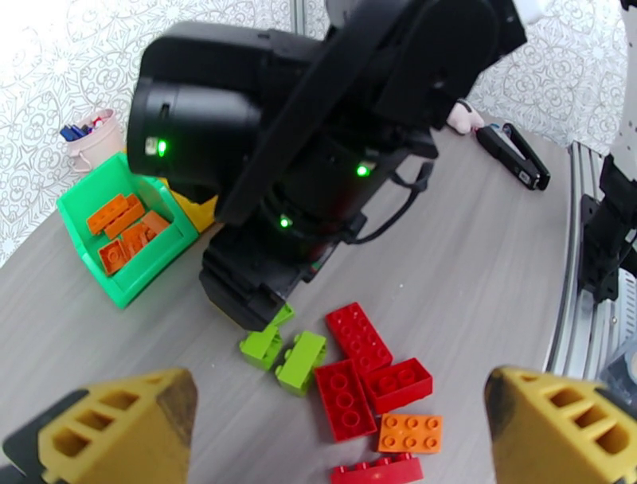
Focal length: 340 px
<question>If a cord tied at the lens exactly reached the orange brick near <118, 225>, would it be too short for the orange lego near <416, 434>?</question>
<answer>no</answer>
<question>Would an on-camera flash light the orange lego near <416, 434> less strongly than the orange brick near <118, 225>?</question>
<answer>no</answer>
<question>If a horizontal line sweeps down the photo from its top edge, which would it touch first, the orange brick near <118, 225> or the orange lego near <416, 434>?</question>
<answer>the orange brick</answer>
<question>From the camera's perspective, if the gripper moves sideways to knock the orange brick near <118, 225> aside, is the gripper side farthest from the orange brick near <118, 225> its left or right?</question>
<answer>right</answer>
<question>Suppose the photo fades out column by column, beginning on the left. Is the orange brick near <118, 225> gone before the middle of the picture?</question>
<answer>yes</answer>
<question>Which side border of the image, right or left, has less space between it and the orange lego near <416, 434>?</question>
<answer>right</answer>
